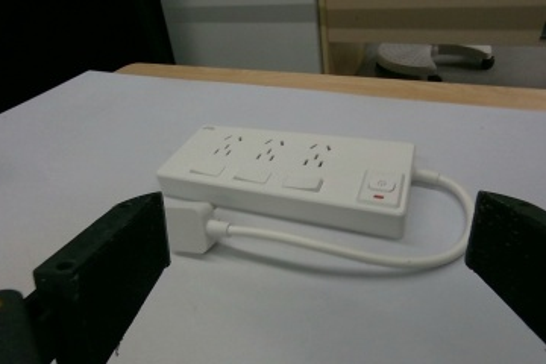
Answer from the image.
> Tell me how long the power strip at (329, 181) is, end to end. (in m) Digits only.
0.21
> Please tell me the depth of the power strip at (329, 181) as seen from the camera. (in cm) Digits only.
25
